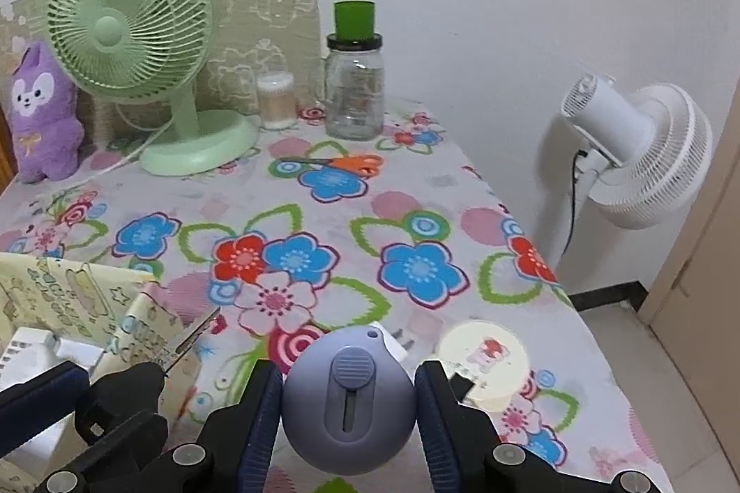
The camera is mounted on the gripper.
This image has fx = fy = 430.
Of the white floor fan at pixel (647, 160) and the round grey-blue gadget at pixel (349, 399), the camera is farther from the white floor fan.
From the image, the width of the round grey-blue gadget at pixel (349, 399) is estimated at 38 mm.
